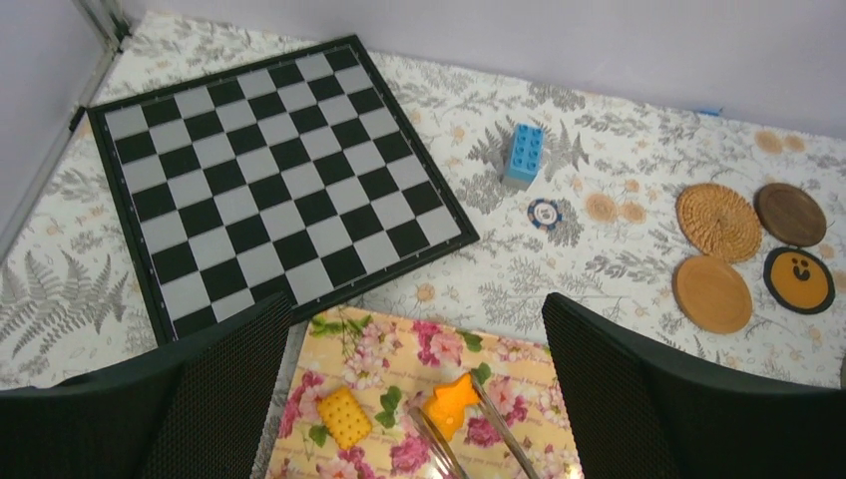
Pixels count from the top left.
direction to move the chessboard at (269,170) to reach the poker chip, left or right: right
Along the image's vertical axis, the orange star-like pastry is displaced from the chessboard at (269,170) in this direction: down.
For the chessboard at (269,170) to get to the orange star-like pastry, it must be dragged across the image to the right.
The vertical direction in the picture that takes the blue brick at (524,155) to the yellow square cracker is down.
